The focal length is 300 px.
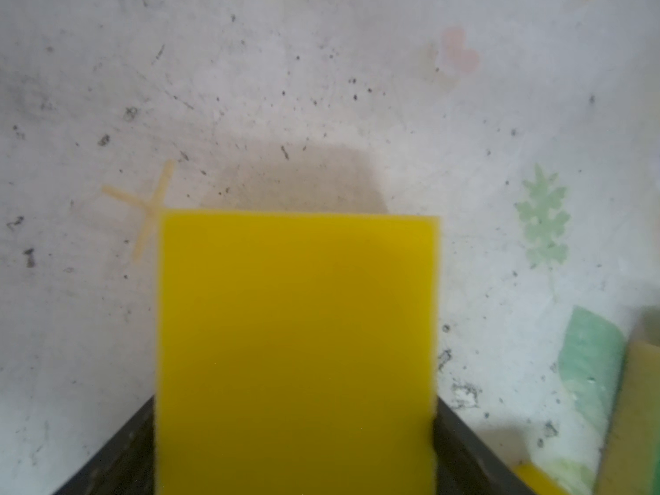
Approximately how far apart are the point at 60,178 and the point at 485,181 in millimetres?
145

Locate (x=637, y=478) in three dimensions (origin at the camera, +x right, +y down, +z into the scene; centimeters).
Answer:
(10.6, 7.5, 12.1)

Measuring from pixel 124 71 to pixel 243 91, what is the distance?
3.8cm

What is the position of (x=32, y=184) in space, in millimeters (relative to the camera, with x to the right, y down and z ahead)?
(-94, -18, 82)

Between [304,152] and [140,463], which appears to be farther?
[304,152]

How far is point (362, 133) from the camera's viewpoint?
104 millimetres

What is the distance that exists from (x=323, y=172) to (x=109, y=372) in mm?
94

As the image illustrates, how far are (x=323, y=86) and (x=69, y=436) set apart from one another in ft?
0.447

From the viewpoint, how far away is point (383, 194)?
0.351ft

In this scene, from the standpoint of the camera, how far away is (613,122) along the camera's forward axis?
0.412ft

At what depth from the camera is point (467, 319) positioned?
0.116 metres

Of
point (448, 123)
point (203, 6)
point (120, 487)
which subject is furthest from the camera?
point (448, 123)

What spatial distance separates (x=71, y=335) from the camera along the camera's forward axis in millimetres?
87

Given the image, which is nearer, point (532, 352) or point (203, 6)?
point (203, 6)

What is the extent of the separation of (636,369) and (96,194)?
0.658 ft

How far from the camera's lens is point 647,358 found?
0.125 meters

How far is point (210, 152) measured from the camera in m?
0.093

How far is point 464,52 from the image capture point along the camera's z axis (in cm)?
11.1

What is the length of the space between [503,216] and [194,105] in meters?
0.116

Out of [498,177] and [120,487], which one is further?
[498,177]

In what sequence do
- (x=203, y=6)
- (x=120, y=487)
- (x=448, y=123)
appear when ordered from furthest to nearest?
1. (x=448, y=123)
2. (x=203, y=6)
3. (x=120, y=487)

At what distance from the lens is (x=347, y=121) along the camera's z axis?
10.3cm

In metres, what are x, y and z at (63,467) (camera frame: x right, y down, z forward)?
(-0.086, 0.066, 0.089)
